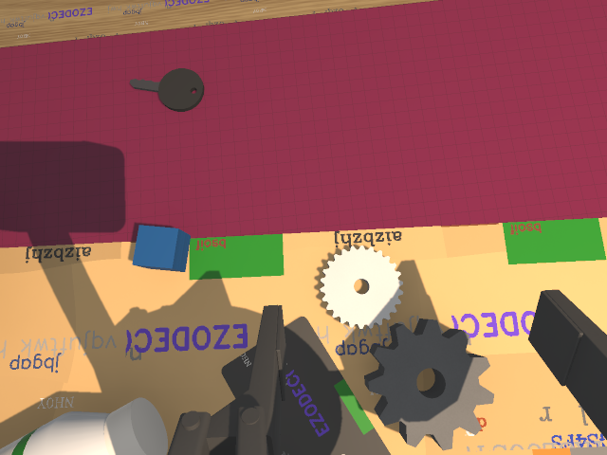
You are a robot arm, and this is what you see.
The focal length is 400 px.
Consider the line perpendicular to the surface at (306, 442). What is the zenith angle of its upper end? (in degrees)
0
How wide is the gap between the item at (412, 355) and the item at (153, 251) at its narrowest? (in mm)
111
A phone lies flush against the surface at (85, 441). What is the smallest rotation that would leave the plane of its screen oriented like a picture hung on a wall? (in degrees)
47
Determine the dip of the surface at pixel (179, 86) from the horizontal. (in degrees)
0
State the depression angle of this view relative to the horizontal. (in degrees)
78
